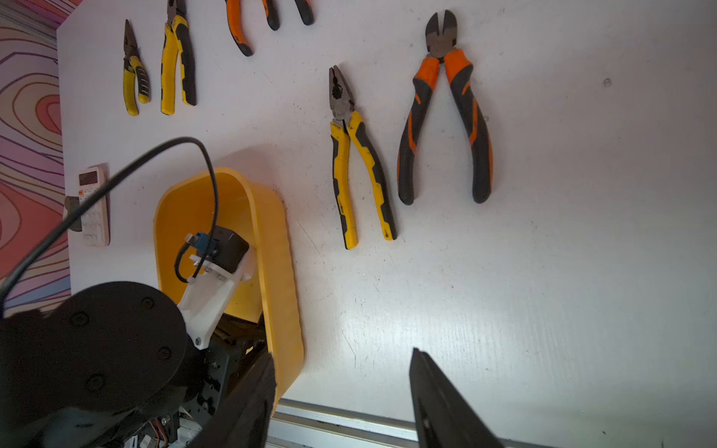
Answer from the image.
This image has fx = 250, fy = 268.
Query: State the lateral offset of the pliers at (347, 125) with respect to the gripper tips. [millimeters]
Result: left 4
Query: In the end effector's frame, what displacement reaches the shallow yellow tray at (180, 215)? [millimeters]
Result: left 225, down 51, forward 237
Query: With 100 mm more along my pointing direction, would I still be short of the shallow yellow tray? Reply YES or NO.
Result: YES
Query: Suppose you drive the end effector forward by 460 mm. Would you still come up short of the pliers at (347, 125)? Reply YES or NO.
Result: NO
